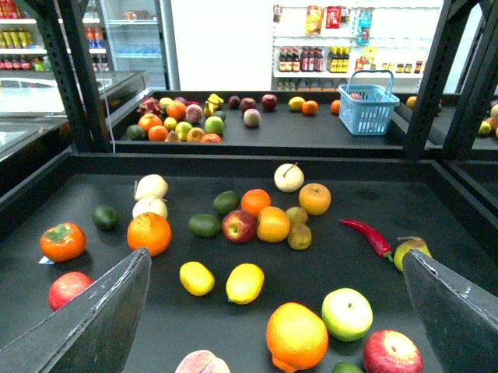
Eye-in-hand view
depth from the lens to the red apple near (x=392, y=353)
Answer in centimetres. Its depth is about 44.2 centimetres.
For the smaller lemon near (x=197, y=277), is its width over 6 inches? Nope
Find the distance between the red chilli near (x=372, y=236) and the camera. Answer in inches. I'd say 28.9 inches.
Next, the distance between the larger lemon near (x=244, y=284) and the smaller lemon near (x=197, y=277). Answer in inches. It comes to 3.7 inches.
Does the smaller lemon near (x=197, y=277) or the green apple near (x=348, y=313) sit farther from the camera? The smaller lemon is deeper.
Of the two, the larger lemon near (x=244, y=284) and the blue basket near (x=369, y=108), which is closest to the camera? It looks like the larger lemon is nearer.
